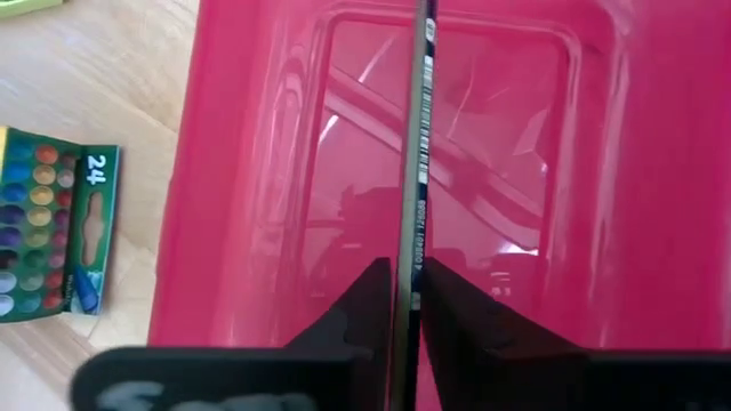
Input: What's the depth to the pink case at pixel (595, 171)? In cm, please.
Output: 12.2 cm
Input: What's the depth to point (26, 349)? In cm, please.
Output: 15.7 cm
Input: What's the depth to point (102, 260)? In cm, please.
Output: 15.2 cm
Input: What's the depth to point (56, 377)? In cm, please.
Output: 15.4 cm
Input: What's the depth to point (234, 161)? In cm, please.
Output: 14.8 cm
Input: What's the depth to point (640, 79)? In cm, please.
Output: 11.8 cm
